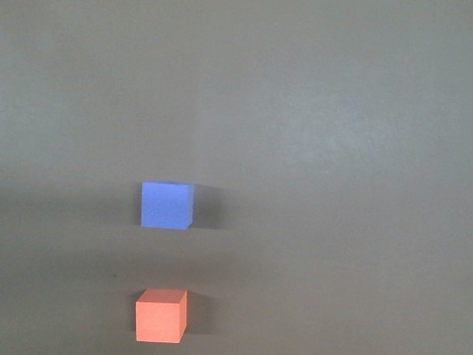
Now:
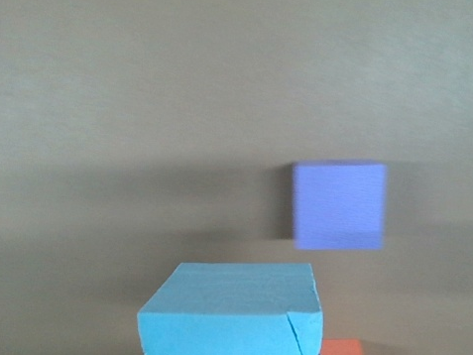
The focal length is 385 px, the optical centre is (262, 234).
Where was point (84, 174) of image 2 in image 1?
[25, 174]
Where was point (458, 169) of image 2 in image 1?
[240, 193]
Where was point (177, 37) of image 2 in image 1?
[90, 104]
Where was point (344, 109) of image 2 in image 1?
[180, 154]
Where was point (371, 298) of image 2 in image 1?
[193, 264]
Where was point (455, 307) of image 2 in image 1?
[241, 273]
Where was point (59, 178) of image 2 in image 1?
[9, 175]
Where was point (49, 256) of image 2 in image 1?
out of view
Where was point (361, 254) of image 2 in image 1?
[188, 237]
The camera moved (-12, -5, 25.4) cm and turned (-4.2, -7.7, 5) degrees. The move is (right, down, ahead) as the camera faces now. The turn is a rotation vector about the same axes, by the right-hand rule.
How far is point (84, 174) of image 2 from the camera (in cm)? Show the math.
Same point in image 1: (25, 174)
Lens distortion: small
Corrected for the turn = (25, 174) rotated by (4.2, 7.7, -5) degrees = (84, 168)
Disparity in y = 168 − 174 = -6 px, too small to triangulate
Estimated depth ≈ 33.7 cm
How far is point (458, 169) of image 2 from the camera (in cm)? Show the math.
Same point in image 1: (240, 193)
Lens distortion: small
Corrected for the turn = (240, 193) rotated by (4.2, 7.7, -5) degrees = (287, 164)
Disparity in x = 287 − 458 = -171 px
Pixels from centre = 287 − 262 = 25 px
Depth = (focal length × move right − pixels from centre × move ahead) / disparity = (385 × (-12) − 25 × 25.4) / (-171) = (-4620 − 635) / (-171) = -5255 / (-171) = 30.7 cm
